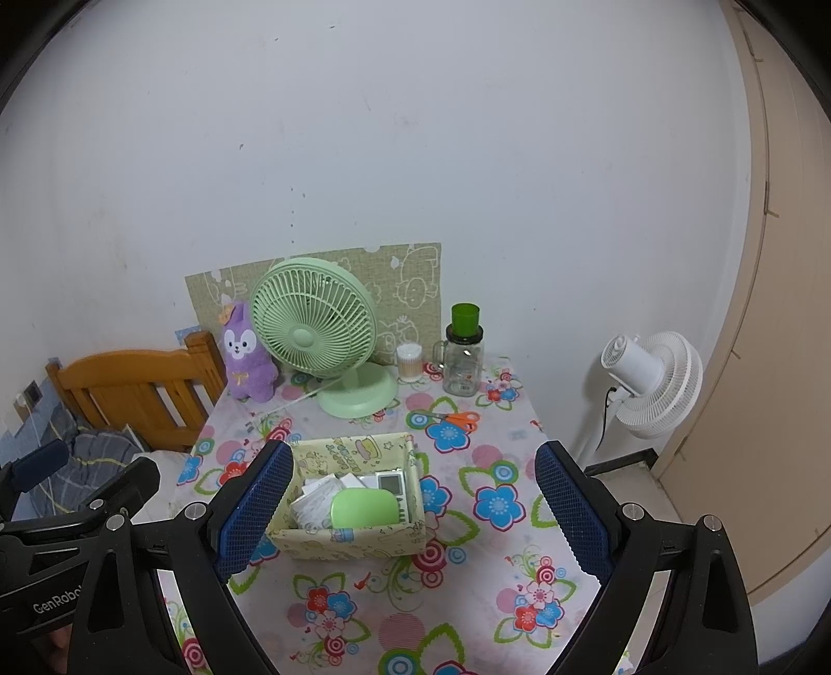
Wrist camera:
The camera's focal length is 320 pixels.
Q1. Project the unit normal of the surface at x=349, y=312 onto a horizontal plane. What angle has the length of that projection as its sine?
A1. Approximately 83 deg

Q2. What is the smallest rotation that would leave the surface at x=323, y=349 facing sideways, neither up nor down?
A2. Approximately 11 deg

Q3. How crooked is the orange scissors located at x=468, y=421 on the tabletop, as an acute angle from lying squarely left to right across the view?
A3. Approximately 20 deg

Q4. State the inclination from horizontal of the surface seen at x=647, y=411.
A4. Approximately 63 deg

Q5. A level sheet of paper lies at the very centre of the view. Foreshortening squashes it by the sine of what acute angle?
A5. Approximately 30 deg

